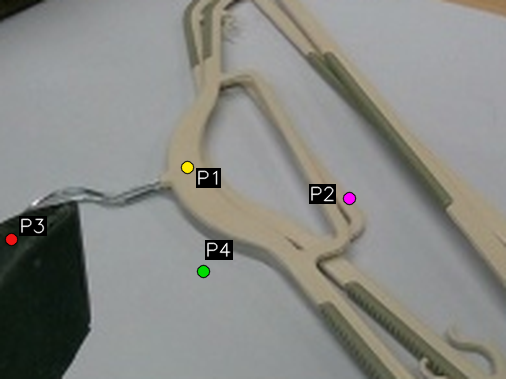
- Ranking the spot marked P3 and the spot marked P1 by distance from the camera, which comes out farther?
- The spot marked P1.
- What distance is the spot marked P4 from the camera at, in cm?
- 25.8 cm.
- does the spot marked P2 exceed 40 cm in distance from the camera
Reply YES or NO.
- NO.
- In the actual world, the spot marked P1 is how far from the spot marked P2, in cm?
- 8.6 cm.
